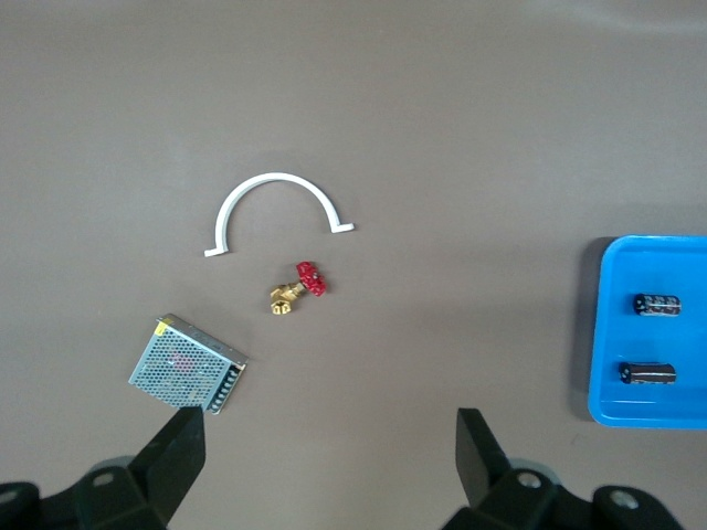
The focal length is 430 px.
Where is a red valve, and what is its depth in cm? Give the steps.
Location: (313, 281)
Edges: (298, 264), (325, 291)
Size in the image = sqrt((325 - 298)^2 + (291 - 264)^2) = 38 px
True size: about 4.9 cm
Distance from the camera = focal length * true size / size in the image = 430 * 4.9 / 38 = 55.4 cm
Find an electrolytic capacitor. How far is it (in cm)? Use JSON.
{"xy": [646, 304], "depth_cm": 56.5}
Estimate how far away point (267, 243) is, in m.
0.587
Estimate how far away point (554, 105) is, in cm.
56.3
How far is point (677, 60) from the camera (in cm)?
55.6
